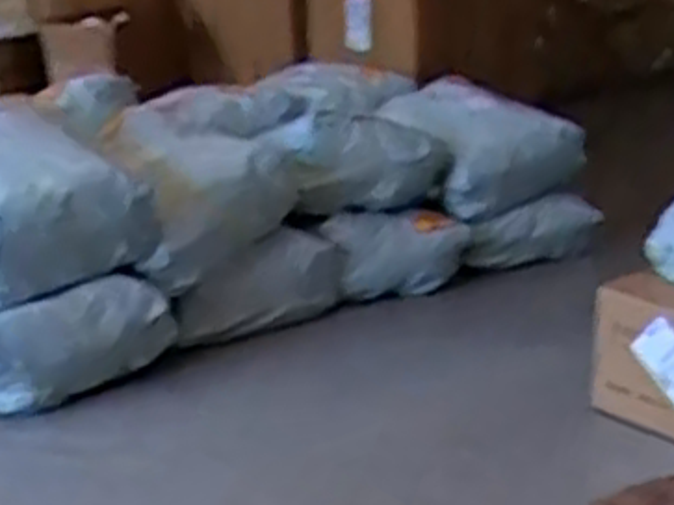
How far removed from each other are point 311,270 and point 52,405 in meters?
0.504

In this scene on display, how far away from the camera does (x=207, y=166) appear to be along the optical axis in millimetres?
1913

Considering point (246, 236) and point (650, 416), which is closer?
point (650, 416)

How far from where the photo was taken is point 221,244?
197.4 centimetres

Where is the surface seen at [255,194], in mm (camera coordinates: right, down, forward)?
(-130, -93, 1938)

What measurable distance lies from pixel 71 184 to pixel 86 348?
0.793 ft

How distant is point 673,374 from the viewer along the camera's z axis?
5.082 feet

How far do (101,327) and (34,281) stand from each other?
115mm

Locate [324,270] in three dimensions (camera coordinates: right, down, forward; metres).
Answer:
(-0.021, 0.031, 2.038)

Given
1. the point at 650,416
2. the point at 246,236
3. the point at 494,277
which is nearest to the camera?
the point at 650,416

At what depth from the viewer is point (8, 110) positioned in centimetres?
186.6

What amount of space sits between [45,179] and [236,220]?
1.156 feet

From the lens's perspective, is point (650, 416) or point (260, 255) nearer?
point (650, 416)

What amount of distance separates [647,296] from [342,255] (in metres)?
0.631

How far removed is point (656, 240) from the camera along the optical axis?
1.665 m

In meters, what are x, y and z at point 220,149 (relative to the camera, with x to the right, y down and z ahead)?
(-0.185, -0.163, 1.939)

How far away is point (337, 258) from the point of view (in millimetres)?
2050

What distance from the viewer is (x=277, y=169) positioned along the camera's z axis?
197.5 cm

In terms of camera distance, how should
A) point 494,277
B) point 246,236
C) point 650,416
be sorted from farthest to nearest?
point 494,277, point 246,236, point 650,416

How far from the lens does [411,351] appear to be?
2.065m

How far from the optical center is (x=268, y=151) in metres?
1.994

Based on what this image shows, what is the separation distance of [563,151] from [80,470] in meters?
1.189
